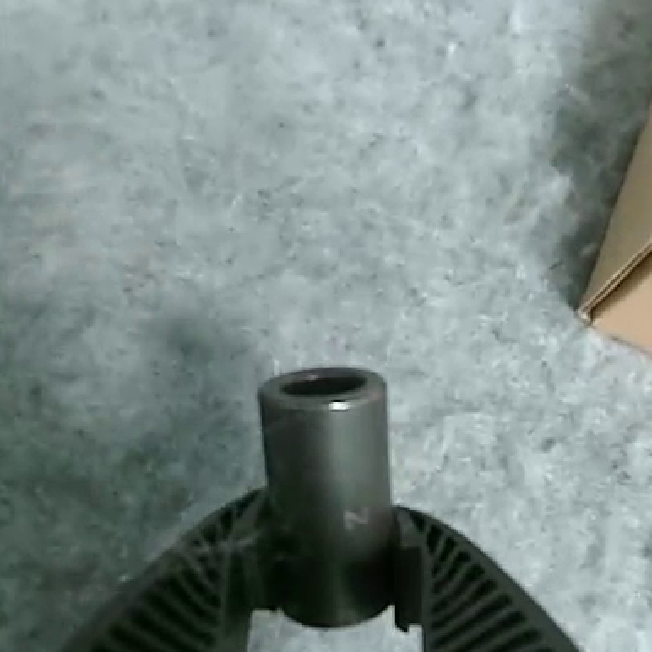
[request] Measure the width of the dark sleeve at [323, 460] from the image.
[reply] Approximately 1.8 centimeters.
[request] Longest visible extent of the dark sleeve at [323, 460]?
[reply] Approximately 3.8 centimeters.
